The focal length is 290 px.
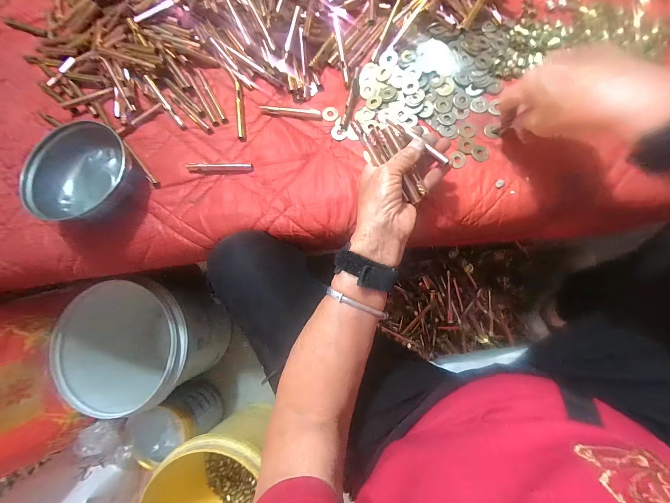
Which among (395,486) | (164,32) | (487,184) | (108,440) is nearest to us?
(395,486)

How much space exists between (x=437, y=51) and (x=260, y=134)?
259 millimetres

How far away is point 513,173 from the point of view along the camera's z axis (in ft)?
1.176

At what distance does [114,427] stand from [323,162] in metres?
0.725

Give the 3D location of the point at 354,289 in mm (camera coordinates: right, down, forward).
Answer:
(20, 37, 292)

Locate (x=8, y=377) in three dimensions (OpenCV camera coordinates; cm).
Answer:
(-64.9, 25.1, 58.7)

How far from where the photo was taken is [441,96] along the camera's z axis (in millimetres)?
383

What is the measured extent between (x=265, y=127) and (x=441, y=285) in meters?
0.454

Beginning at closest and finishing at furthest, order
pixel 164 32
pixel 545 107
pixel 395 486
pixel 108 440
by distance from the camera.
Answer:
pixel 395 486 → pixel 545 107 → pixel 164 32 → pixel 108 440

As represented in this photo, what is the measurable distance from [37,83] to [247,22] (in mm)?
350

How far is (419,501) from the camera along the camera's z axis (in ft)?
0.714

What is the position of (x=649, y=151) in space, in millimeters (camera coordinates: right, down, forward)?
(227, -72, 211)

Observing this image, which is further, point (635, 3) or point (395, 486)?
point (635, 3)

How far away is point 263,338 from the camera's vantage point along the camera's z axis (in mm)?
349

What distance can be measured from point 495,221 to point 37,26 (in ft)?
2.514

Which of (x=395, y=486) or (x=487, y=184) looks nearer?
(x=395, y=486)

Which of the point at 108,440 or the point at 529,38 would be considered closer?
the point at 529,38

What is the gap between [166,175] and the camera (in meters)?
0.410

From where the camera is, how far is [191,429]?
0.702 metres

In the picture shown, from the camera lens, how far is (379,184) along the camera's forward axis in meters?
0.293

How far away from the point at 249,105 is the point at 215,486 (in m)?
0.905

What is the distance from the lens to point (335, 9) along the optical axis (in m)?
0.398

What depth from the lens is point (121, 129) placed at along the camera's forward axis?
0.421m
